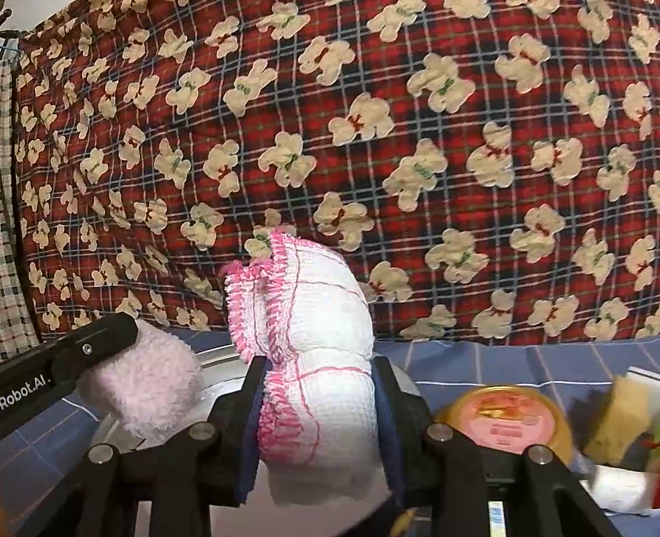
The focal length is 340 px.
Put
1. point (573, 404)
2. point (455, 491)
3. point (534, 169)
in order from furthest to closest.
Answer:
1. point (534, 169)
2. point (573, 404)
3. point (455, 491)

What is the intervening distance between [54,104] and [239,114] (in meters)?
0.530

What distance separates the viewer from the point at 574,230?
0.354m

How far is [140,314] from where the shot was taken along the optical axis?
629 millimetres

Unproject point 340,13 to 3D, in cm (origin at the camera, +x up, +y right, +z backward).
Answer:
(33.3, 1.7, -35.9)

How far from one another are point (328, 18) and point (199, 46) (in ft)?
0.669

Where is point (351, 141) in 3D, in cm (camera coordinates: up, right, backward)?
(15.0, 2.6, -38.6)

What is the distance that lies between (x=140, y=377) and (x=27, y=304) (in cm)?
87.4

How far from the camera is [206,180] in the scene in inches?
17.81

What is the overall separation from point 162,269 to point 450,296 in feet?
1.530

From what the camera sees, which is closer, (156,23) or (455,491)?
(455,491)

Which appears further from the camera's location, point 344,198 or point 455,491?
point 344,198

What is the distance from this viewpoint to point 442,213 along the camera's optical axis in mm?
390

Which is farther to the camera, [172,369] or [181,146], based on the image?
[181,146]

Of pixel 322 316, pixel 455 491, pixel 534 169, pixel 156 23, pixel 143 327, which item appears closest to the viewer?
pixel 455 491

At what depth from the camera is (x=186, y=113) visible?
430mm

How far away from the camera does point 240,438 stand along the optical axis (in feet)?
0.248

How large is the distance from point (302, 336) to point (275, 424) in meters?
0.033

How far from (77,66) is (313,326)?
77.4cm

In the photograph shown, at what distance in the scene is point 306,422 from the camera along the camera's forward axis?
0.092 meters

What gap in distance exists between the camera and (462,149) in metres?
0.359

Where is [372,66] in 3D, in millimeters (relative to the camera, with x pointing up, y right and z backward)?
(238, 51, -353)

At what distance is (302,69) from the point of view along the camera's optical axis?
378 millimetres
